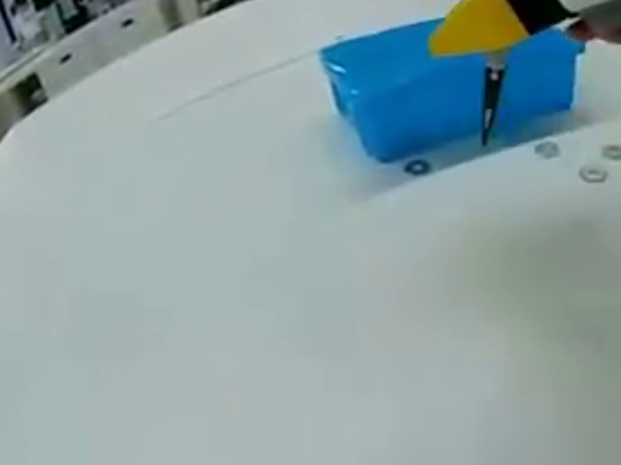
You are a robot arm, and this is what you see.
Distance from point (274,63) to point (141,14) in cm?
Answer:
Roughly 213.6 centimetres.
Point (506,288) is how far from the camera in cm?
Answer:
Roughly 19.7 centimetres.
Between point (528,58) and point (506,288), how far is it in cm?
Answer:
Roughly 16.4 centimetres.
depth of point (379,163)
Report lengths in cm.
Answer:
Roughly 30.3 centimetres.
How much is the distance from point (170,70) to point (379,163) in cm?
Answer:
Roughly 50.7 centimetres.
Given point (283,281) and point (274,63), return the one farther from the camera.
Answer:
Point (274,63).
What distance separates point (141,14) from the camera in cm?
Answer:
Roughly 220.8 centimetres.
